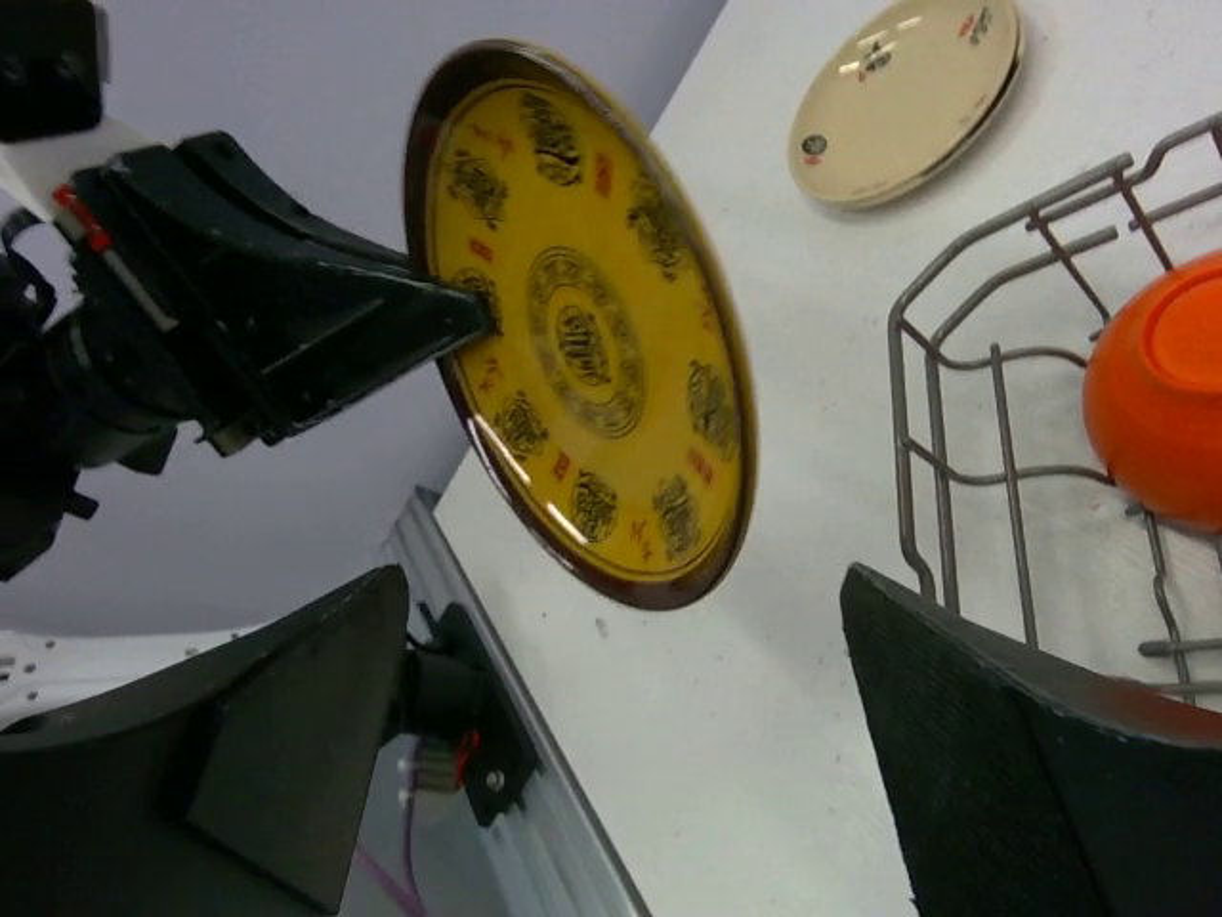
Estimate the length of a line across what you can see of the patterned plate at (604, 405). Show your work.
Actual size ≈ 14.3 cm
Edge pixels: (473, 46), (689, 600)
Size in the image = sqrt((689 - 473)^2 + (600 - 46)^2) = 595 px
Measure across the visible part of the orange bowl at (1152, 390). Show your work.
Actual size ≈ 8.4 cm
Edge pixels: (1152, 285), (1152, 511)
Size in the image = 511 - 285 = 226 px
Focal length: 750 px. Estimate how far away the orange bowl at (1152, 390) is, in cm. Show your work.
Depth = focal length * actual size / size in the image = 750 * 8.4 / 226 = 27.9 cm
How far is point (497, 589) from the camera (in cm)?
64.2
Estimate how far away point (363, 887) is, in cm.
62.8
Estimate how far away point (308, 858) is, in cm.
10.3
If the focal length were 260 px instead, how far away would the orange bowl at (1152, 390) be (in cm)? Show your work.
Depth = focal length * actual size / size in the image = 260 * 8.4 / 226 = 9.7 cm
